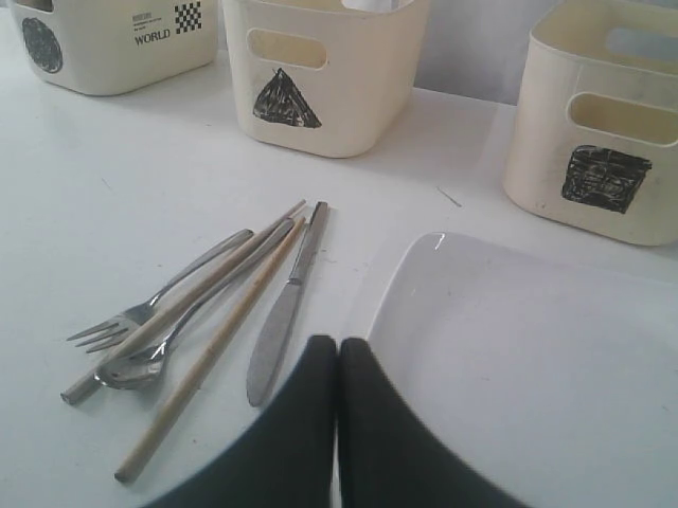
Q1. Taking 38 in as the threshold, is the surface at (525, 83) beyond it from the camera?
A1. No

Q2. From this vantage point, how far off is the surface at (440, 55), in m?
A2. 0.773 m

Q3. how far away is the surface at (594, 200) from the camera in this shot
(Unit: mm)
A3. 454 mm

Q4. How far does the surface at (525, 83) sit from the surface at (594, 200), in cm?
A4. 11.7 cm

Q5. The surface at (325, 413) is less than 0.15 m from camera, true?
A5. Yes

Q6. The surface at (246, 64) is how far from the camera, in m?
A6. 0.537 m

